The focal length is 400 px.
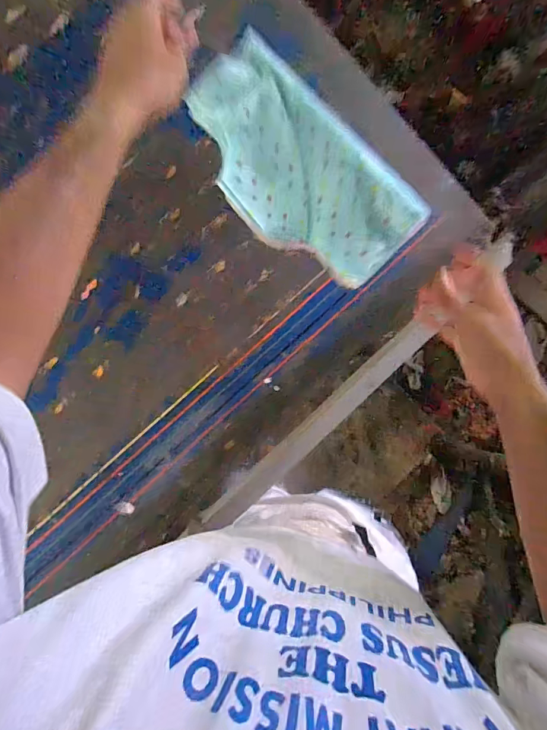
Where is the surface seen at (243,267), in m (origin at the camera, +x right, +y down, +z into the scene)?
(-0.045, -0.145, 0.593)

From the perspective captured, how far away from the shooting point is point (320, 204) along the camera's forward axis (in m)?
0.487

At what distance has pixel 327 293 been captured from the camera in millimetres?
601

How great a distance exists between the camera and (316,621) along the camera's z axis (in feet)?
0.988

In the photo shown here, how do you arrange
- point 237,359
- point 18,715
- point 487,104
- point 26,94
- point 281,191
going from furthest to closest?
point 487,104, point 237,359, point 281,191, point 26,94, point 18,715

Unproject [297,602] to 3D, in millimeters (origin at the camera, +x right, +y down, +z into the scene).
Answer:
(20, 194, 325)

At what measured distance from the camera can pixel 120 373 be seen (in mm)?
584

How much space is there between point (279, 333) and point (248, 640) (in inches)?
16.01

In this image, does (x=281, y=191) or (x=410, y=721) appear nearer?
(x=410, y=721)

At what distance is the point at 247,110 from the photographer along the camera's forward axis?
1.608 ft

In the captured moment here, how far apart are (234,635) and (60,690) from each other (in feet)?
0.375

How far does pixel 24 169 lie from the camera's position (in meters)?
0.301

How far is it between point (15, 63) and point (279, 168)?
0.288 meters

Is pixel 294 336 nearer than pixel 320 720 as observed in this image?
No

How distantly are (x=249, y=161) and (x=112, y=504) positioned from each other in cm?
50.6

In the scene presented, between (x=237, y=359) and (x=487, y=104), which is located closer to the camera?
(x=237, y=359)

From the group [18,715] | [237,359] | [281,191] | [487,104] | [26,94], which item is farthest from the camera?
[487,104]

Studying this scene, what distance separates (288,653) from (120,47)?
1.579 feet

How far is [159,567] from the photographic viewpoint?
298mm

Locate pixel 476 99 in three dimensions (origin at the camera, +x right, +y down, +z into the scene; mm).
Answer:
(514, -672, 1007)

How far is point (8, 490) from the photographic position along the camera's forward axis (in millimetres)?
249

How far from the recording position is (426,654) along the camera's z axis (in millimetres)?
293

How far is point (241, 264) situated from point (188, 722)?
512 mm
